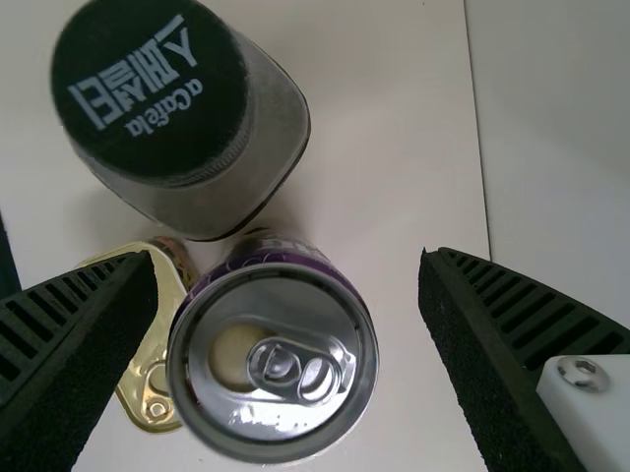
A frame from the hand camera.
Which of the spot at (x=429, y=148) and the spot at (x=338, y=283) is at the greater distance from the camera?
The spot at (x=429, y=148).
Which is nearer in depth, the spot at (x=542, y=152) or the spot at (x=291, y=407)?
The spot at (x=291, y=407).
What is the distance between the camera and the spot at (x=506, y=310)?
8.4 centimetres.
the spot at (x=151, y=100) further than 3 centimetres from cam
Yes.
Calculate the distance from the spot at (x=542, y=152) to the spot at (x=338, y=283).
16.6 centimetres.
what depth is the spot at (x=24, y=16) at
21.6 centimetres.
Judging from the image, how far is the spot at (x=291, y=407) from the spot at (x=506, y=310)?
5.9 centimetres.
